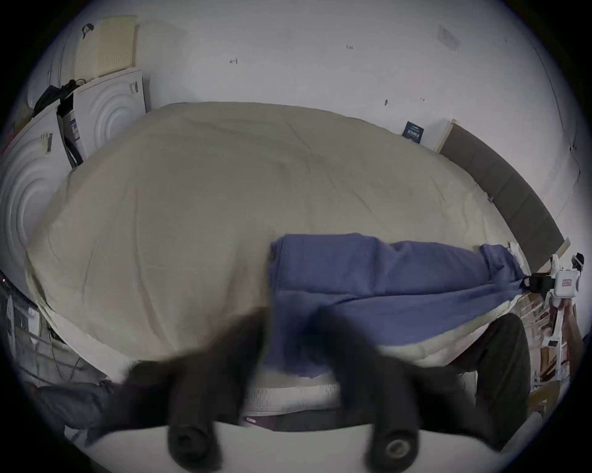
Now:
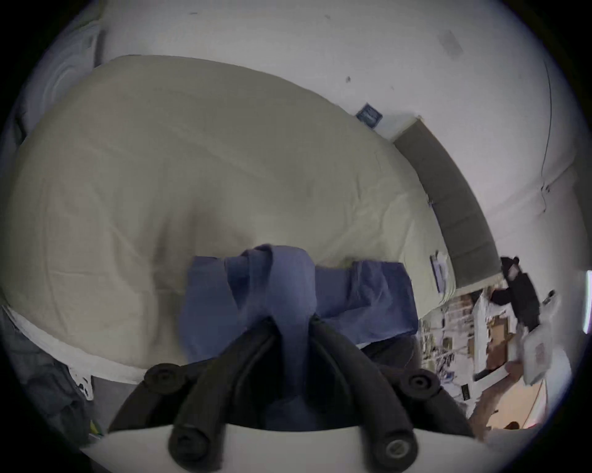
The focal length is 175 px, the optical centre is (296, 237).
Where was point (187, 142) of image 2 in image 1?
[303, 157]
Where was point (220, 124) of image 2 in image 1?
[320, 145]
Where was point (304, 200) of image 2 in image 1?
[413, 202]
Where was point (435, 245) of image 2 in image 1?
[507, 237]
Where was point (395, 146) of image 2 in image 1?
[443, 155]
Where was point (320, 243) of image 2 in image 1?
[438, 234]
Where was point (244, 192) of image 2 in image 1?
[372, 195]
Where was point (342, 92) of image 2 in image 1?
[385, 115]
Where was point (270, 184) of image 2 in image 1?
[385, 189]
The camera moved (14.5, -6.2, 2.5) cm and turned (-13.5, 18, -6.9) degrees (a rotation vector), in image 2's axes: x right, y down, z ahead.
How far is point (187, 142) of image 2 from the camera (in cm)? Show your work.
Match in image 1: (303, 157)
Lens distortion: too large to triangulate
Estimated depth ≈ 25.7 cm
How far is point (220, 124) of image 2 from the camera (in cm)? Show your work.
Match in image 1: (320, 145)
Lens distortion: too large to triangulate
Estimated depth ≈ 31.3 cm
